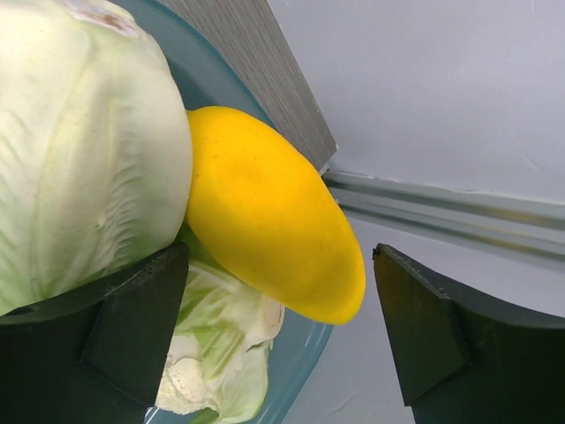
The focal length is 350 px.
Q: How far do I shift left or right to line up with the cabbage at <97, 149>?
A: 48 mm left
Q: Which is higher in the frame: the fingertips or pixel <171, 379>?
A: The fingertips
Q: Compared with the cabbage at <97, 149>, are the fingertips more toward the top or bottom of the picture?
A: Bottom
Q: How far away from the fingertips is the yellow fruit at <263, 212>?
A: Approx. 29 mm
